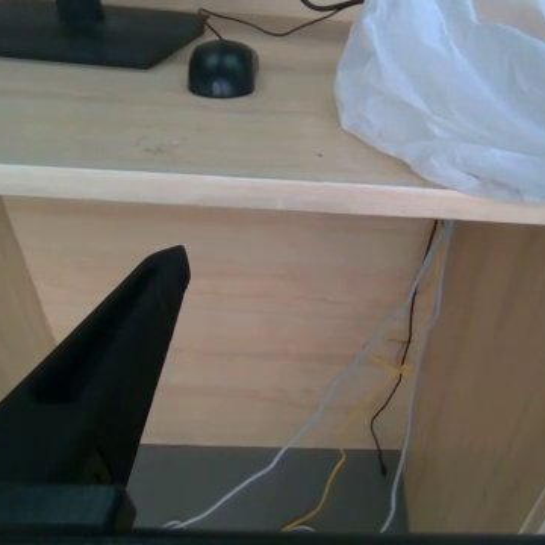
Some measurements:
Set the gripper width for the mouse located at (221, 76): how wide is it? 5.0 centimeters
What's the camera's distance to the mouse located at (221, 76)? 36.4 centimeters
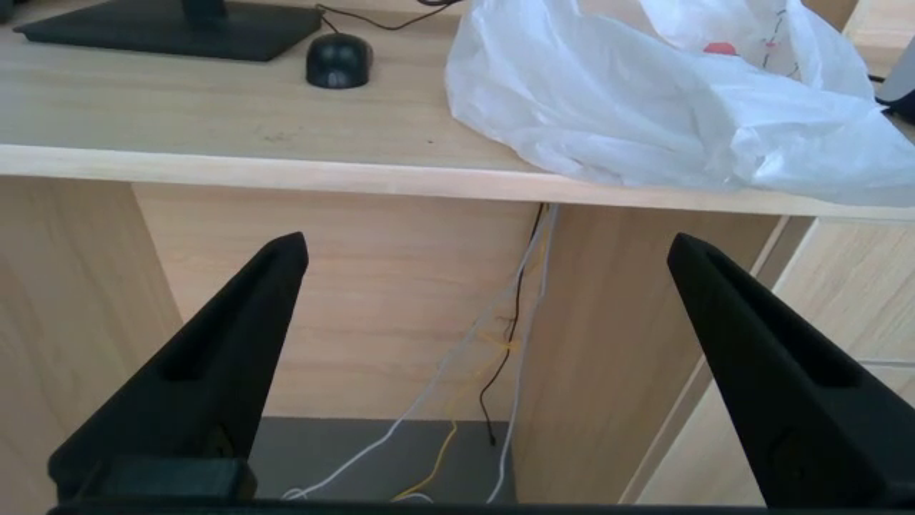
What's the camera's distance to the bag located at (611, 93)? 23.5 centimeters
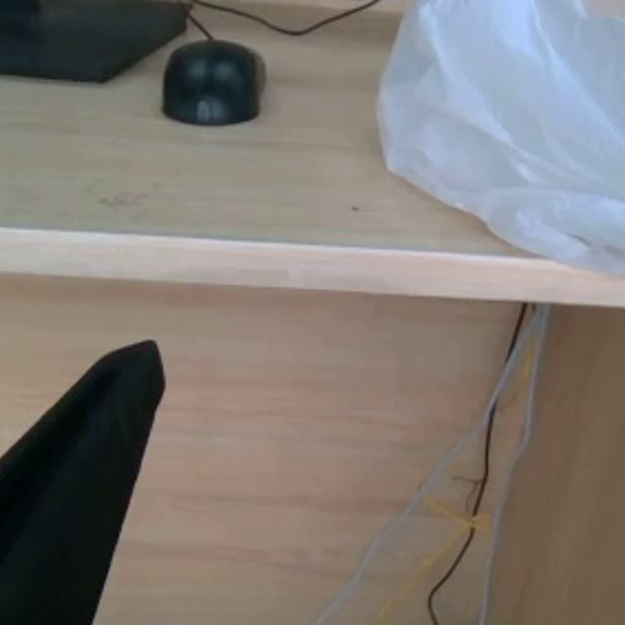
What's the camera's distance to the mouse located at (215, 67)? 36.8 centimeters
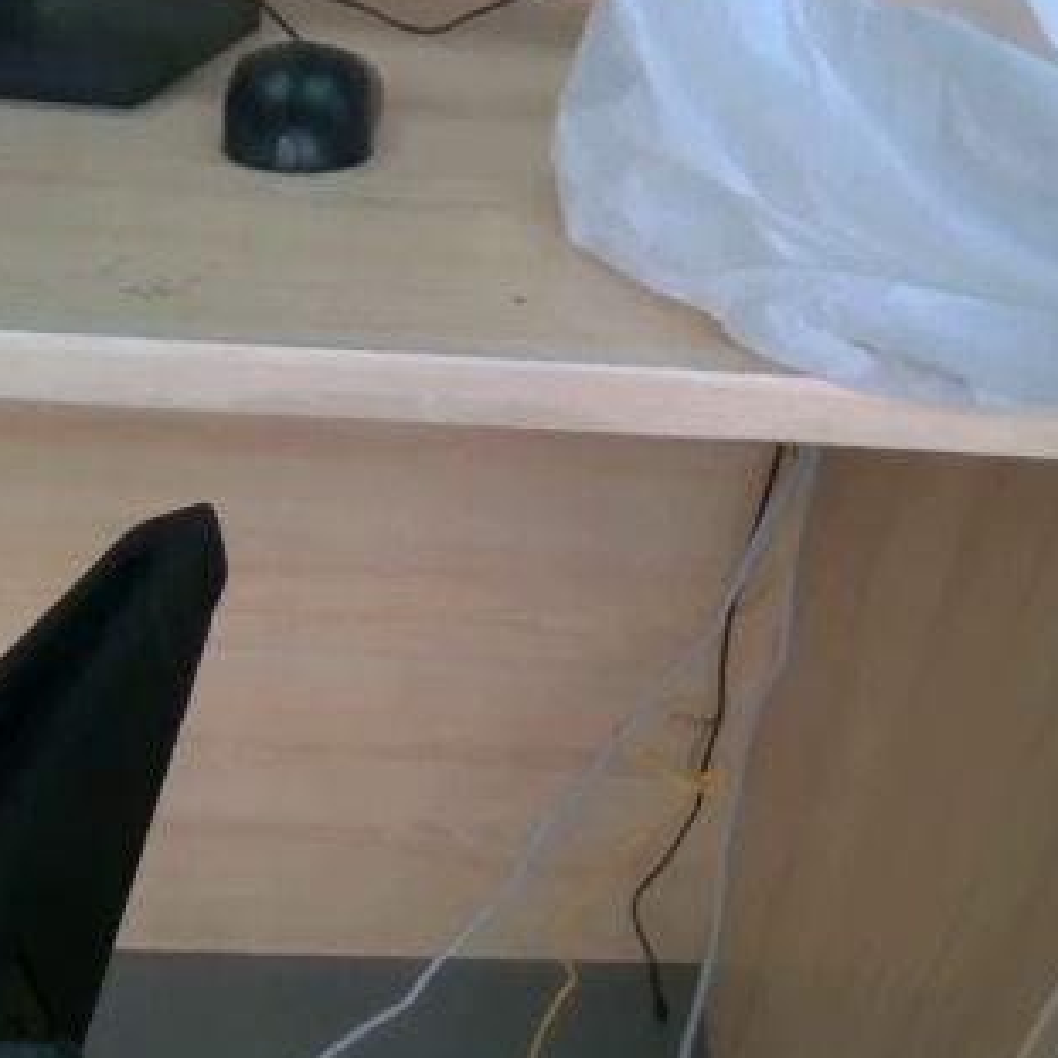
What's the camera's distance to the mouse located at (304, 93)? 36.9 centimeters
